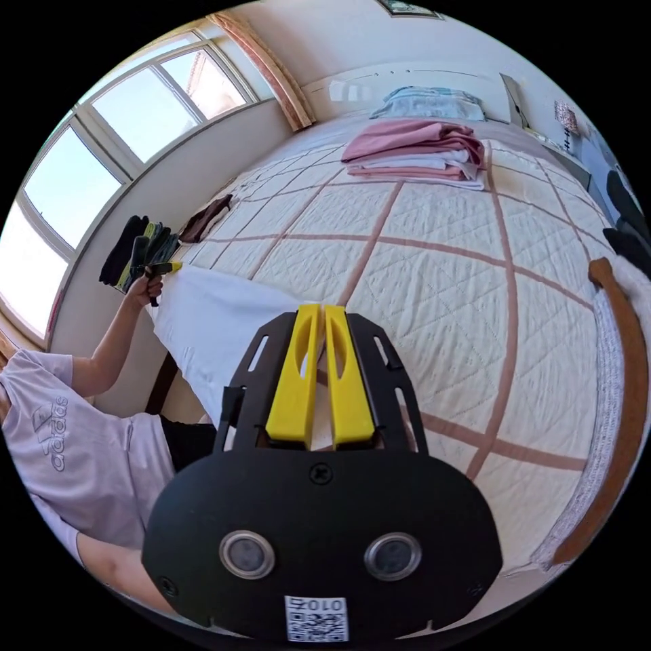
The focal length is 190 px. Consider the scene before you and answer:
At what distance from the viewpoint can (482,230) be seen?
0.18 m

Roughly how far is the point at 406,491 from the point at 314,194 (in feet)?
1.61

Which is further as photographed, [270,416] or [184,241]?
[184,241]

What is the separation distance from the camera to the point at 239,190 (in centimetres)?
69.9

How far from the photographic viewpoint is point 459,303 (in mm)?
162

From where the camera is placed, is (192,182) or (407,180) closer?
(407,180)

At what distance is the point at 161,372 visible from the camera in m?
1.19

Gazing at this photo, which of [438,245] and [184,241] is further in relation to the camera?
[184,241]

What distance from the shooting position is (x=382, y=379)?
0.08 metres

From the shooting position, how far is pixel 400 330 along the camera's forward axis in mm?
174

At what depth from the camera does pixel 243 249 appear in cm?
36.5

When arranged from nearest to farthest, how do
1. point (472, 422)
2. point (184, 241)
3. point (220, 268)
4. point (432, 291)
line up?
point (472, 422) → point (432, 291) → point (220, 268) → point (184, 241)

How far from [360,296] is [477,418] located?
167 millimetres

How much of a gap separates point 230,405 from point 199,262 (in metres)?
0.55

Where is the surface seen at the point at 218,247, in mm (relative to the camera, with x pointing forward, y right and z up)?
(439, -289, 229)

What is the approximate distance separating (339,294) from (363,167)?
0.33 m

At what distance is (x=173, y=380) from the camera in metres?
1.28

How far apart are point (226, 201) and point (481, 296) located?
2.700 ft

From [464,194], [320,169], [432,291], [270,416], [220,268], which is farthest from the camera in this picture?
[320,169]

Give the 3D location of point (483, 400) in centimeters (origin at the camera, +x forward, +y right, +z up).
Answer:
(12.0, 13.2, -5.7)

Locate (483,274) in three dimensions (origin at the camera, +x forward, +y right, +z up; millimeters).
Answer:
(163, 176, 64)

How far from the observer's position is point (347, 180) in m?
0.35

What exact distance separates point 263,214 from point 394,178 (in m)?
0.33
